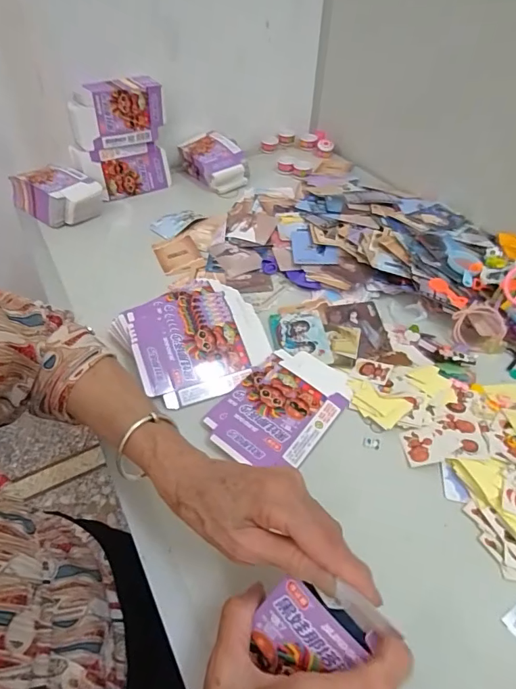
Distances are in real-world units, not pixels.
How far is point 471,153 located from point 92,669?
2.806 ft

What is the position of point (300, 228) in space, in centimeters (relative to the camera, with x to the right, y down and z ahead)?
(6.3, -17.6, 67.2)

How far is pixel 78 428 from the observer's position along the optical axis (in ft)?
3.794

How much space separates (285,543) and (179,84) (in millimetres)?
943

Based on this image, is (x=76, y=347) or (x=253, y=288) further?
(x=253, y=288)

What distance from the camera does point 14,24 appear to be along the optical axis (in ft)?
2.263

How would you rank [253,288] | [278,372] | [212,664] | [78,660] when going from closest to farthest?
[212,664] → [78,660] → [278,372] → [253,288]

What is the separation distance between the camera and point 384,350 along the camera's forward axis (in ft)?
1.673

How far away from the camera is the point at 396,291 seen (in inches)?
23.14

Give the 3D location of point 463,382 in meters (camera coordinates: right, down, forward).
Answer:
(0.217, 0.040, 0.485)

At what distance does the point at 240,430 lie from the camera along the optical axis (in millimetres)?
430

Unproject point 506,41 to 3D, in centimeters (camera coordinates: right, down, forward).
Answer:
(29.4, -36.1, 54.4)

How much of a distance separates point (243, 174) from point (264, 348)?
17.05 inches

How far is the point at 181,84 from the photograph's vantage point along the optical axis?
91.4 centimetres

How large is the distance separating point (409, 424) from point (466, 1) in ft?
1.514

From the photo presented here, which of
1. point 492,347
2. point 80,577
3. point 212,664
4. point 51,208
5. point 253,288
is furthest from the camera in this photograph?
point 51,208

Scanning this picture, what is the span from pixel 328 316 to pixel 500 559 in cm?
29.8

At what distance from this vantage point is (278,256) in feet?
2.134

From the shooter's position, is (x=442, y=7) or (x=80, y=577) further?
(x=442, y=7)

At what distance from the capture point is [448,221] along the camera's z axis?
27.21 inches

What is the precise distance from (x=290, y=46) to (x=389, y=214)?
0.403 m

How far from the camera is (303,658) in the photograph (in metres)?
0.259

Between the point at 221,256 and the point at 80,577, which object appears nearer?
the point at 80,577
